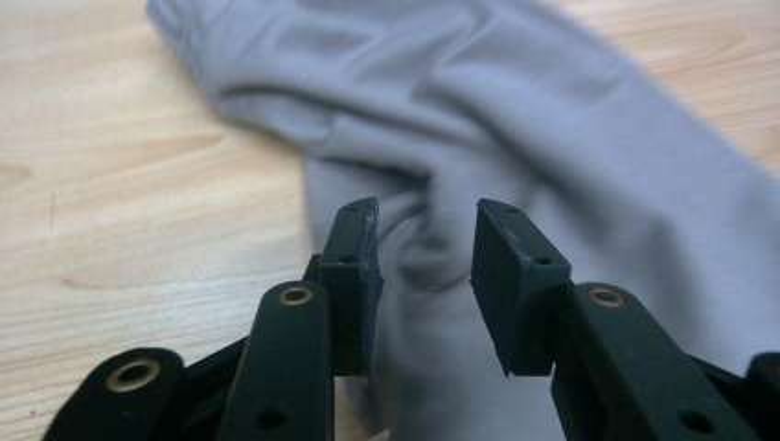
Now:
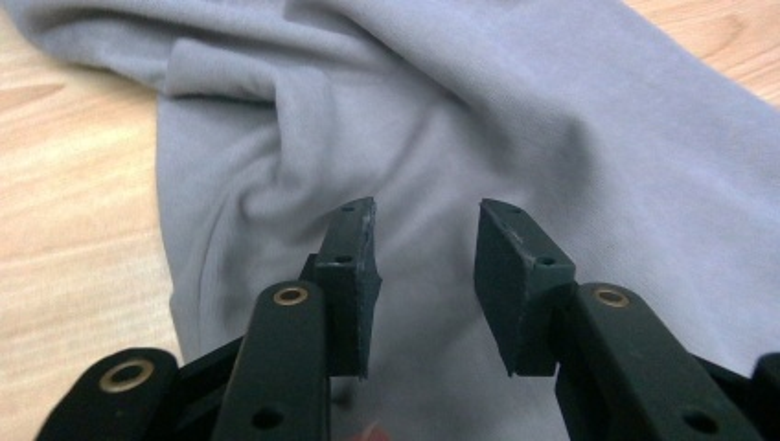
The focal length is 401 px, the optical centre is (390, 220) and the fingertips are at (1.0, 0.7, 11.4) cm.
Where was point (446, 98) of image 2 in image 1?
[544, 179]
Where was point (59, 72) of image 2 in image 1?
[219, 126]
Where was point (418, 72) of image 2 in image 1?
[519, 154]
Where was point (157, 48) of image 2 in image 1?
[316, 120]
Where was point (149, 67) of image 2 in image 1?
[309, 134]
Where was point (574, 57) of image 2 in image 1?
[646, 153]
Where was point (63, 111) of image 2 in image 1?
[224, 159]
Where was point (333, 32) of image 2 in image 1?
[456, 118]
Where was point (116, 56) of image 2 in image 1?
[284, 123]
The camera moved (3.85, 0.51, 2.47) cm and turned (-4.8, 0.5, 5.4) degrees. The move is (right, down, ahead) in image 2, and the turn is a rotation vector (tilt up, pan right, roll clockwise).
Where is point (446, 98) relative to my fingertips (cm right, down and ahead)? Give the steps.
Same point in image 1: (544, 179)
Lens distortion: small
Without the rotation = (544, 179) rotated by (4.8, -0.5, -5.4) degrees = (536, 131)
Shift in x = 536 − 446 = 90 px
Pixels from centre = 536 − 390 = 146 px
Depth = (focal length × move right − pixels from centre × move ahead) / shift = (401 × 3.85 − 146 × 2.47) / 90 = (1543.85 − 360.62) / 90 = 1183.23 / 90 = 13.1 cm
Right of the camera = (x − centre x) × depth / focal length = (446 − 390) × 13.1 / 401 = 1.8 cm
Down from the camera = (y − centre y) × depth / focal length = (98 − 220) × 13.1 / 401 = -4.0 cm
From the fingertips = (right, down, depth) − fingertips = (1.8, -4.0, 13.1) − (1.0, 0.7, 11.4) = (0.8, -4.7, 1.7) cm
Between the fingers? no
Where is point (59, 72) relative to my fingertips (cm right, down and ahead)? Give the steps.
Same point in image 1: (219, 126)
Lens distortion: small
Without the rotation = (219, 126) rotated by (4.8, -0.5, -5.4) degrees = (201, 107)
Shift in x = 201 − 59 = 142 px
Pixels from centre = 201 − 390 = -189 px
Depth = (focal length × move right − pixels from centre × move ahead) / shift = (401 × 3.85 − (-189) × 2.47) / 142 = (1543.85 − (-466.83)) / 142 = 2010.68 / 142 = 14.2 cm
Right of the camera = (x − centre x) × depth / focal length = (59 − 390) × 14.2 / 401 = -11.7 cm
Down from the camera = (y − centre y) × depth / focal length = (72 − 220) × 14.2 / 401 = -5.2 cm
From the fingertips = (right, down, depth) − fingertips = (-11.7, -5.2, 14.2) − (1.0, 0.7, 11.4) = (-12.7, -5.9, 2.8) cm
Between the fingers? no
